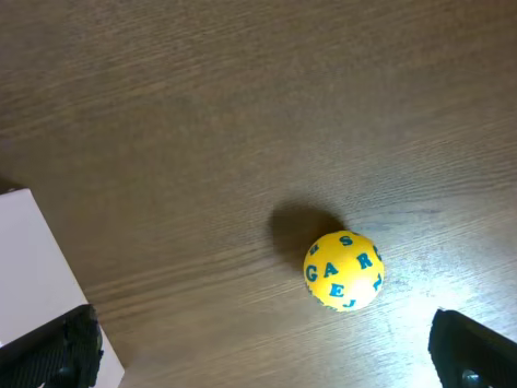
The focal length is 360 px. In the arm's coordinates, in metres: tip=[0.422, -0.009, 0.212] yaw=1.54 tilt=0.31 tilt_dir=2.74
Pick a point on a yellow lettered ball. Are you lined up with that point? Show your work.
Yellow lettered ball: pixel (344, 271)
Going straight down, the gripper lands at: (242, 200)
Offset right in the image ~ 0.074 m
Offset up in the image ~ -0.045 m
Image right, in the arm's axes = (cos(yaw), sin(yaw)) = (cos(1.54), sin(1.54)) = (0.031, 1.000)
Image up, in the arm's axes = (-sin(yaw), cos(yaw)) = (-1.000, 0.031)
Move = offset right * image right + offset up * image up = 0.074 * (0.031, 1.000) + (-0.045) * (-1.000, 0.031) = (0.047, 0.073) m
Target = tip + move = (0.422, -0.009) + (0.047, 0.073) = (0.469, 0.064) m
Distance to move = sqrt(0.047**2 + 0.073**2) = 0.087 m
Lined up (within 0.02 m)? 0.087 >= 0.02, so no
